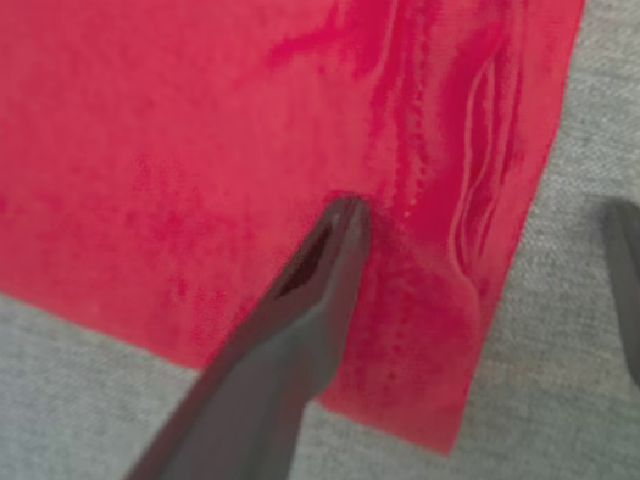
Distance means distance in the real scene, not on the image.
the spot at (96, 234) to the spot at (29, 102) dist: 2.7 cm
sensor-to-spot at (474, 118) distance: 8.9 cm
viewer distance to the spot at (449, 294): 10.0 cm
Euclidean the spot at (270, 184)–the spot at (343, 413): 4.5 cm
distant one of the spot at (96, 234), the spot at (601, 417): The spot at (96, 234)
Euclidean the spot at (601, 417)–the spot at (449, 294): 3.4 cm
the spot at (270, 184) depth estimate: 10.8 cm
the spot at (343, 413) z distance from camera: 11.8 cm
